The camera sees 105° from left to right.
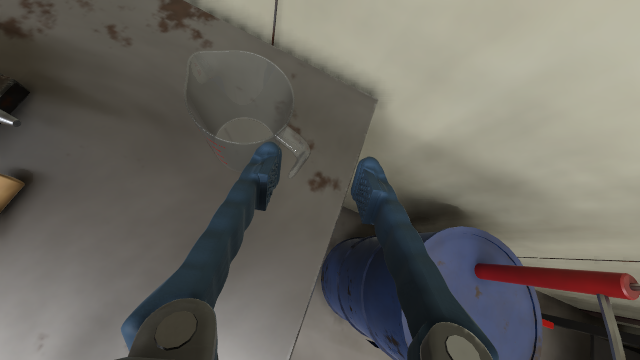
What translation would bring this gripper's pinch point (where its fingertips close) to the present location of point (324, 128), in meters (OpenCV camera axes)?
(0.010, -0.090, 0.285)

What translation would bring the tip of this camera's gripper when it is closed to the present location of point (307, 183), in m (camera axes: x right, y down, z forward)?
(-0.020, 0.012, 0.249)

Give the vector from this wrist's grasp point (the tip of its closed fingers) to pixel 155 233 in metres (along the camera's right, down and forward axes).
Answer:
(-0.231, 0.082, 0.174)

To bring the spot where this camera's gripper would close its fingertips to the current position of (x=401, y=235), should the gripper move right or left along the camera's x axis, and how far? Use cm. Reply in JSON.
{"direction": "right", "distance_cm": 3.9}

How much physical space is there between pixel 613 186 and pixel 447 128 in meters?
0.360

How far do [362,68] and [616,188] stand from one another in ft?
1.934

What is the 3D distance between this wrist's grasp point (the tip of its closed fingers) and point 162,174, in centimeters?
30.6

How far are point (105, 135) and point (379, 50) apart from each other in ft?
1.476

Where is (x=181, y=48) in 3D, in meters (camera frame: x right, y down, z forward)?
(-0.241, -0.229, 0.432)

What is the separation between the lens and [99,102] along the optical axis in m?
0.377

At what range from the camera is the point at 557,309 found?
5.079 ft

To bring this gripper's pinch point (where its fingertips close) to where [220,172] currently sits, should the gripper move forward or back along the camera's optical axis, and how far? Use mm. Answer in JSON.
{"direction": "forward", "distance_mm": 218}

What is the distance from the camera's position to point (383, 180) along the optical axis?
6.25 inches

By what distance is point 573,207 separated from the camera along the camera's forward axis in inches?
24.92

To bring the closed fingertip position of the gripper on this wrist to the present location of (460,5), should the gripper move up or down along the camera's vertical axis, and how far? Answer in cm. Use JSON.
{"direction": "up", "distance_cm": 22.1}

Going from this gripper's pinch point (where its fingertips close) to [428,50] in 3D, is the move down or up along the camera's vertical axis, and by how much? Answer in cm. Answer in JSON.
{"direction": "up", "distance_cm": 19.9}

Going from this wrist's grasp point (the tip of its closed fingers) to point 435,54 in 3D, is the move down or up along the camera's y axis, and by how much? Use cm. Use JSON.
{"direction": "up", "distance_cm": 19.3}

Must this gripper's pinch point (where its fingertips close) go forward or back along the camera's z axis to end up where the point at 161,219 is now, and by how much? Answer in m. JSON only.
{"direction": "forward", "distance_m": 0.181}

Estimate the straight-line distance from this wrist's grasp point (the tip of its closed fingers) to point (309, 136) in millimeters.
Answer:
283

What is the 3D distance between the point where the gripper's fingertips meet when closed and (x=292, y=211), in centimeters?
24.2
